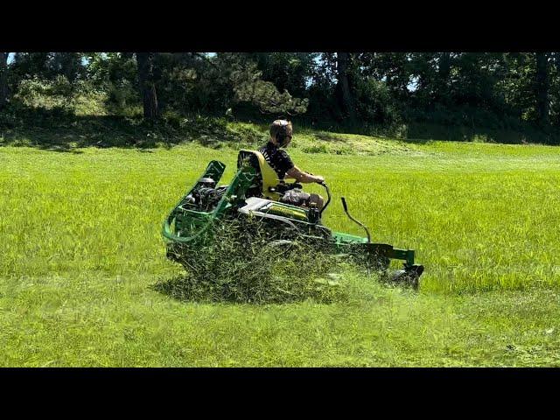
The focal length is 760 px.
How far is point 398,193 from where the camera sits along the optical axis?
1753 cm

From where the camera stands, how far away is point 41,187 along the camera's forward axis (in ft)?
55.0

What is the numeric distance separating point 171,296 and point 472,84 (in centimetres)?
4745

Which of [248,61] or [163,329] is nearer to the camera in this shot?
[163,329]

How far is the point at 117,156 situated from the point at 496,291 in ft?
62.9

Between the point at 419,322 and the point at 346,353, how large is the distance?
1.19m

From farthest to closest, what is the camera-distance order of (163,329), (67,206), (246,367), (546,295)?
1. (67,206)
2. (546,295)
3. (163,329)
4. (246,367)

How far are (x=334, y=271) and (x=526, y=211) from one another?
8.23 metres

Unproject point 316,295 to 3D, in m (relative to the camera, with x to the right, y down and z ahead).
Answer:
(0.38, 0.89, 7.91)

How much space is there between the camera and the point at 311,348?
648cm

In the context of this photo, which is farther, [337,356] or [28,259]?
[28,259]

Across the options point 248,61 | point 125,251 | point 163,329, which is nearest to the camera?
point 163,329

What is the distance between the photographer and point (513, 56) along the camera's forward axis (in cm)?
5488

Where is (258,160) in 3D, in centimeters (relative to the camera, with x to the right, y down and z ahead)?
(-23, -53, 809)

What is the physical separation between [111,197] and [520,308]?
31.6 feet

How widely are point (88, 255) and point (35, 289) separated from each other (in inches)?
69.0

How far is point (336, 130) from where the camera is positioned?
136 feet

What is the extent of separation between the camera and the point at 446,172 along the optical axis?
25359mm

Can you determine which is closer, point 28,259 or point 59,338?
point 59,338

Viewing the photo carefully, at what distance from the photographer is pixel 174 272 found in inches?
359

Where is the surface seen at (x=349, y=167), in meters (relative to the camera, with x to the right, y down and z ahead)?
(2.38, -1.45, 26.05)

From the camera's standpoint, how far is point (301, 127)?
38875 millimetres

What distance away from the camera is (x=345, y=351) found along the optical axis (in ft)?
21.2
